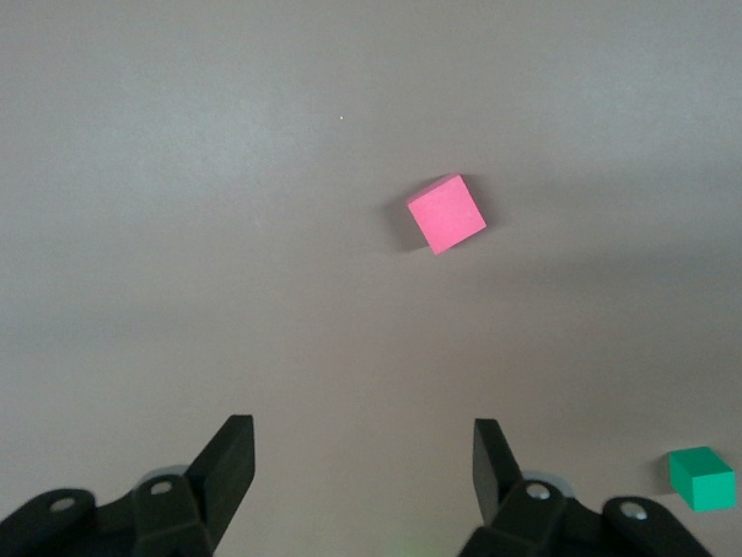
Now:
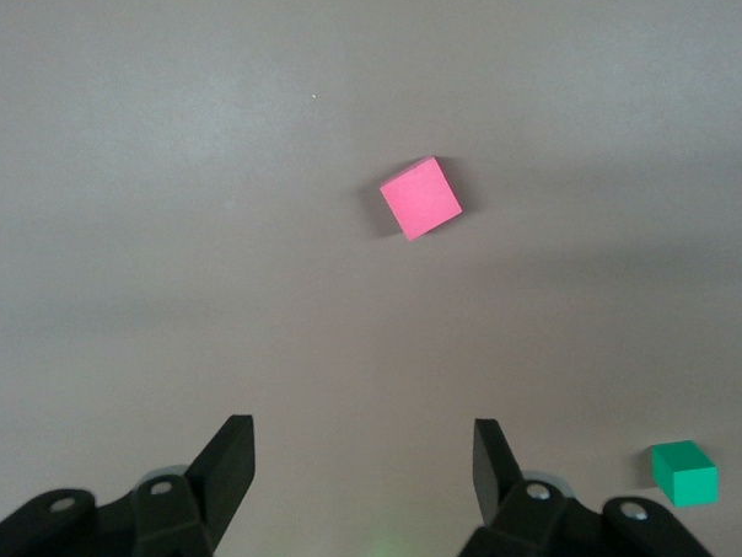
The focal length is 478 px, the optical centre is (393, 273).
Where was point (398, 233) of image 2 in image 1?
[423, 247]
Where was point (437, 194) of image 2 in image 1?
[463, 210]
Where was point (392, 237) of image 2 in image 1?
[417, 252]
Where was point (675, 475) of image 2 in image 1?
[693, 480]
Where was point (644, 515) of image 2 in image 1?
on the gripper
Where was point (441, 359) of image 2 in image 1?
[463, 370]
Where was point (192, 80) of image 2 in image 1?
[224, 103]
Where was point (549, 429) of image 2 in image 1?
[569, 437]
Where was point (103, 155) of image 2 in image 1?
[137, 175]
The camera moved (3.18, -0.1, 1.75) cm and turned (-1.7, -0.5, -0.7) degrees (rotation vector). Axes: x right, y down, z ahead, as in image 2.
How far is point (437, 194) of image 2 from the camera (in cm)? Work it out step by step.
Match in image 1: (463, 210)
Lens distortion: small
With the camera's turn undone = (463, 210) rotated by (1.7, 0.5, 0.7) degrees = (468, 196)
Shift in x = 468 - 437 = 31 px
Pixels from centre = 468 - 393 = 75 px
Depth = (focal length * move right - pixels from centre * move ahead) / shift = (478 * 3.18 - 75 * 1.75) / 31 = (1520.04 - 131.25) / 31 = 1388.79 / 31 = 44.8 cm
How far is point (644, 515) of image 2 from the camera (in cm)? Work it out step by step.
Match in image 1: it moves with the camera, so can't triangulate
Depth by eye ~ 9.9 cm
